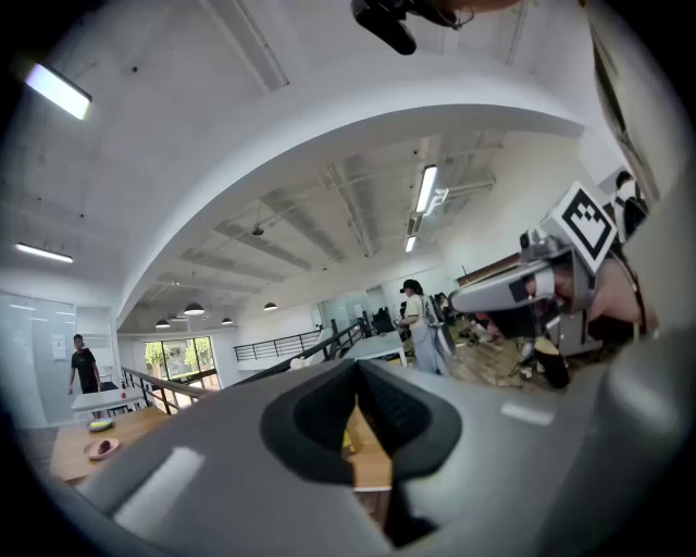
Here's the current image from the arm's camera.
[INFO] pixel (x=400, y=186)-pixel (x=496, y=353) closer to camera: pixel (x=496, y=353)
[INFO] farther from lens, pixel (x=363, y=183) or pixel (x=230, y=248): pixel (x=230, y=248)
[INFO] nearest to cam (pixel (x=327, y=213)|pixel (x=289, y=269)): pixel (x=327, y=213)
